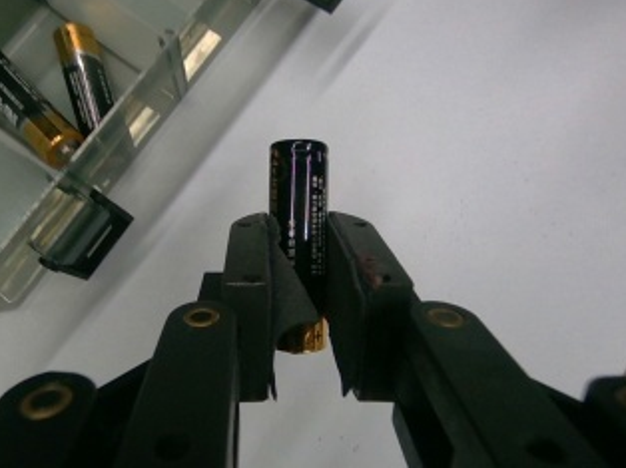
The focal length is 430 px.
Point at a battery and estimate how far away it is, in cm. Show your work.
Position in the image: (54, 138)
Edges: (6, 119), (36, 90)
Apparent span = √((36 - 6)² + (119 - 90)²) = 42 px
Actual span ≈ 1.3 cm
Depth = focal length × actual span / apparent span = 430 × 1.3 / 42 = 13.3 cm
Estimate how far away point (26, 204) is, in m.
0.152
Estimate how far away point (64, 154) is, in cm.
13.6
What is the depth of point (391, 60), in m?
0.170
